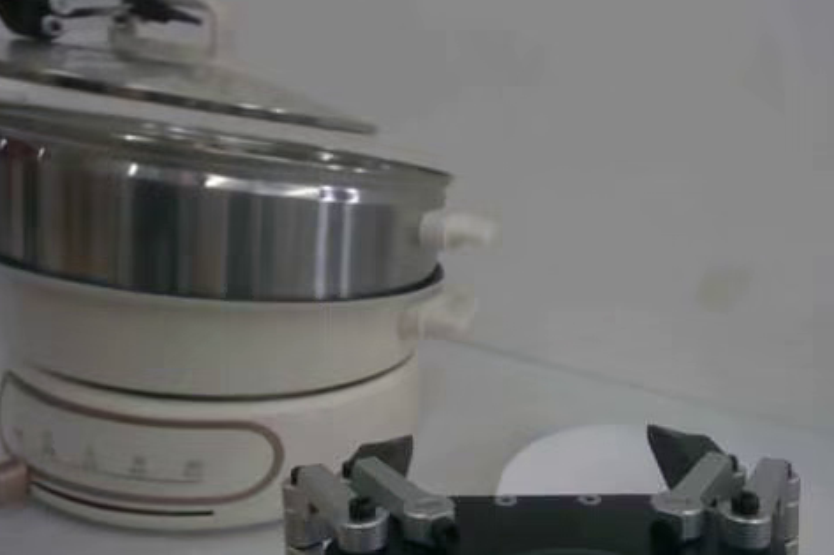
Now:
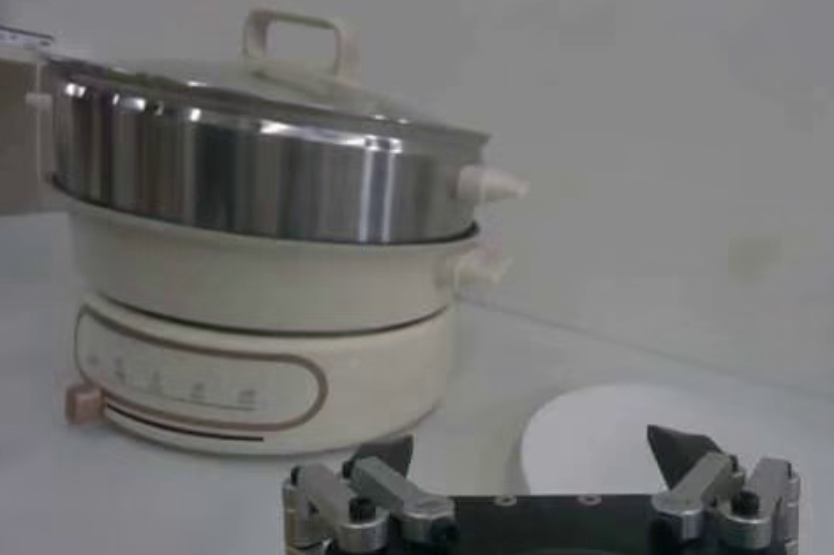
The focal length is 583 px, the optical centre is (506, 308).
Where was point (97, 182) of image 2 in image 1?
[21, 241]
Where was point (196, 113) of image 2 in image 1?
[133, 168]
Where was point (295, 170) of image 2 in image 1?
[244, 226]
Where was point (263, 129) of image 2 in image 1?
[208, 184]
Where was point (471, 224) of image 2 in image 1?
[434, 268]
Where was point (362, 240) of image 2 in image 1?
[319, 297]
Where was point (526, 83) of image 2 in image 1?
[488, 117]
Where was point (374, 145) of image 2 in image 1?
[329, 196]
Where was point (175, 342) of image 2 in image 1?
[112, 414]
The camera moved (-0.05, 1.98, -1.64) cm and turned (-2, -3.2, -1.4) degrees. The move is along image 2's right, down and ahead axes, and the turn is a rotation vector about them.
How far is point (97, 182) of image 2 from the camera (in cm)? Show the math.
Same point in image 1: (21, 241)
Lens distortion: small
Without the rotation = (21, 241) rotated by (2, 3.2, 1.4) degrees = (73, 213)
Parallax in y = 213 − 182 = 31 px
Pixels from centre = 213 − 308 = -95 px
Depth = (focal length × move down − pixels from centre × move ahead) ÷ parallax = (583 × 1.98 − (-95) × (-1.64)) ÷ 31 = (1154.34 − 155.8) ÷ 31 = 998.54 ÷ 31 = 32.2 cm
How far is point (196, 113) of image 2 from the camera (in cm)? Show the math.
Same point in image 1: (133, 168)
Lens distortion: small
Without the rotation = (133, 168) rotated by (2, 3.2, 1.4) degrees = (178, 143)
Parallax in y = 143 − 113 = 30 px
Pixels from centre = 143 − 308 = -165 px
Depth = (focal length × move down − pixels from centre × move ahead) ÷ parallax = (583 × 1.98 − (-165) × (-1.64)) ÷ 30 = (1154.34 − 270.6) ÷ 30 = 883.74 ÷ 30 = 29.5 cm
